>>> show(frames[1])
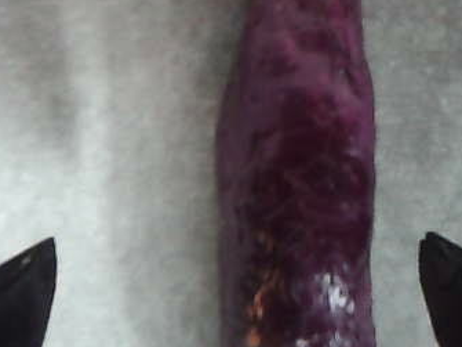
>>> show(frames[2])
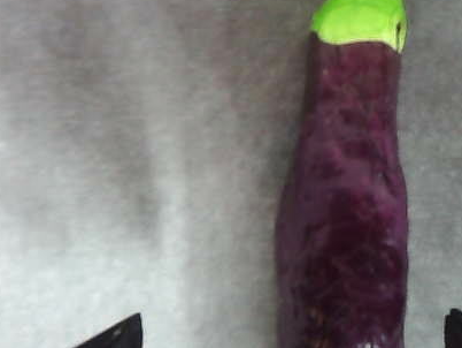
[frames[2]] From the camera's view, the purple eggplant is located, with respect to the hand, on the right.
